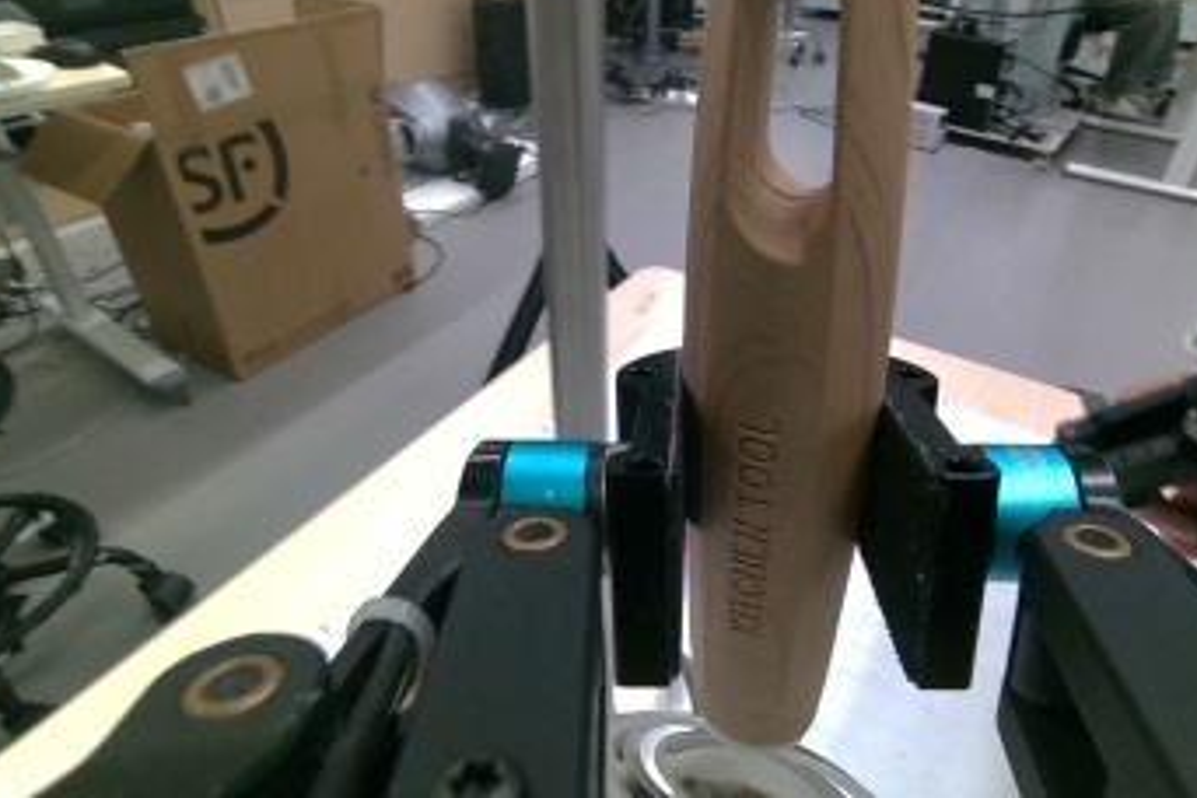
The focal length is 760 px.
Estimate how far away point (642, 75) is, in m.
3.36
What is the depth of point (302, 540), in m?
0.48
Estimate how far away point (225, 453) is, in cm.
139.8
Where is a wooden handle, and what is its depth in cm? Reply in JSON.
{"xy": [792, 246], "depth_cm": 8.3}
